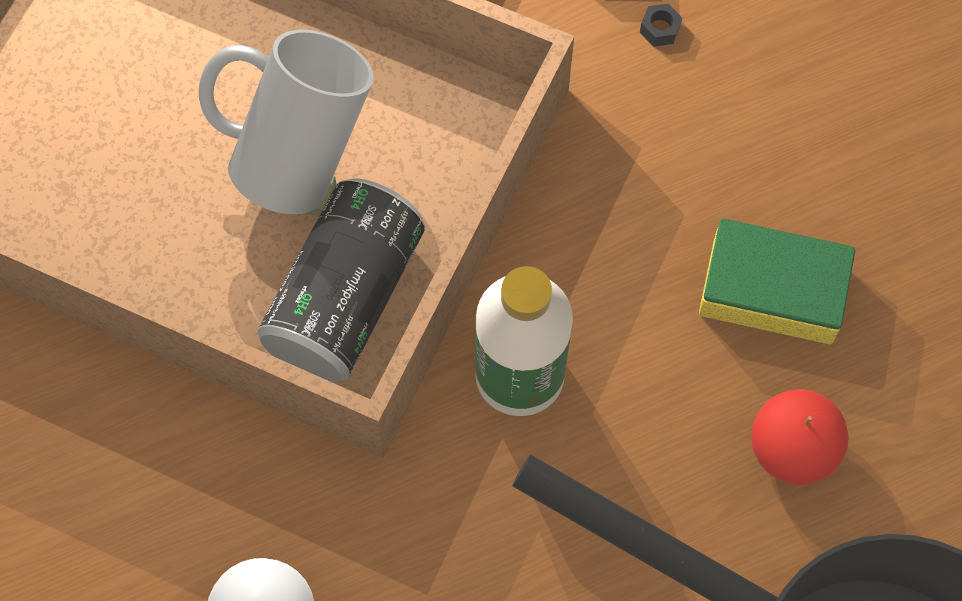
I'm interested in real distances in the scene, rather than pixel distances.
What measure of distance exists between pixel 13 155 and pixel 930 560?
670mm

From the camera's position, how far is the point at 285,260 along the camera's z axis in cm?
129.2

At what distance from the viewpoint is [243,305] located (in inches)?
50.38

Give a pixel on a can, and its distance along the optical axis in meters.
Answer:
(342, 279), 1.217 meters

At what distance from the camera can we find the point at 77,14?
1363mm

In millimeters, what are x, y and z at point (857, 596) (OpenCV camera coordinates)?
(238, 187, 1207)

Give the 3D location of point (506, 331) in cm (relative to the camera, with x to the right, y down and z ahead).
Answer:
(1.6, 1.9, 115.0)

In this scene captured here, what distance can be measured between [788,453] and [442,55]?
0.382m

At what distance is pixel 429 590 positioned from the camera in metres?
1.210

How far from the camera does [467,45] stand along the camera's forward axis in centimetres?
133.1

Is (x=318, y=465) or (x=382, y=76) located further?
(x=382, y=76)

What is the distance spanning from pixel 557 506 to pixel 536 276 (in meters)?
0.137

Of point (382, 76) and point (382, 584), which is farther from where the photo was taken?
point (382, 76)

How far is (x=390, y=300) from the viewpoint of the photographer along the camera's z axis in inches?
50.46

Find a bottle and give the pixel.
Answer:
(522, 342)

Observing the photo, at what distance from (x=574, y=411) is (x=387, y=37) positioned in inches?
12.13

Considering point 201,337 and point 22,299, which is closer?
point 201,337

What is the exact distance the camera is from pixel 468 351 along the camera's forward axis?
1.272 metres

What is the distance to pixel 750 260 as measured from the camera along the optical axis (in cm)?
126.1
